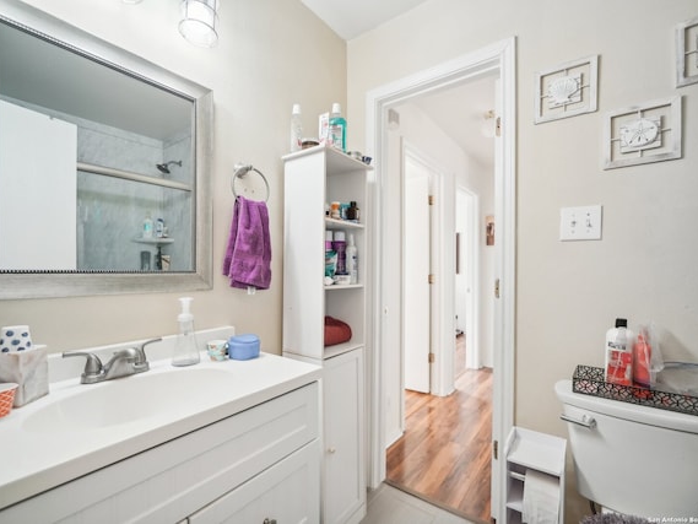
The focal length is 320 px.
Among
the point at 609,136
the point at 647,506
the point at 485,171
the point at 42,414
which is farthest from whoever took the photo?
the point at 485,171

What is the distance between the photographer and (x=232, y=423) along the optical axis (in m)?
0.76

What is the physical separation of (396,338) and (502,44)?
1717 mm

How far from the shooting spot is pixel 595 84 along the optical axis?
112 cm

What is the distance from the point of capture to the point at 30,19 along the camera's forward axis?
2.80ft

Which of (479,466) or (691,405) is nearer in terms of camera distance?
(691,405)

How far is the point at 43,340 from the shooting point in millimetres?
860

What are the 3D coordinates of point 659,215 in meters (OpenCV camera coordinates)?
(1.04, -0.16, 1.03)

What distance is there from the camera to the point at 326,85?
5.62 ft

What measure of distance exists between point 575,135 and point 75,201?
166cm

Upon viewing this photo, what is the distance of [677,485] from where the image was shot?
0.84m

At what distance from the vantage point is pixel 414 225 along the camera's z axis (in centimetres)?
295

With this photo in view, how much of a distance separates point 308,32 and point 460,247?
3825 mm

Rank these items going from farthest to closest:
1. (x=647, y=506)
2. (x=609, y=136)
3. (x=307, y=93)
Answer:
(x=307, y=93) > (x=609, y=136) > (x=647, y=506)

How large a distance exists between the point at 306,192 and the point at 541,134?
0.97 meters

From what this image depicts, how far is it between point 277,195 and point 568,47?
1.29m

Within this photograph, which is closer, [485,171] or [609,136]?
[609,136]

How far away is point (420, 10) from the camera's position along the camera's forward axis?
5.14 ft

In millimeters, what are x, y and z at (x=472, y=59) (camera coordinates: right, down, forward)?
(554, -900, 1397)

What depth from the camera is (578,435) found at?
0.99m

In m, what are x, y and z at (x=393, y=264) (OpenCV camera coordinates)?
(0.31, 0.02, 2.18)

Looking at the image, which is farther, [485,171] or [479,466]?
[485,171]

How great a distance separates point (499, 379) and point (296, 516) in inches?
35.9
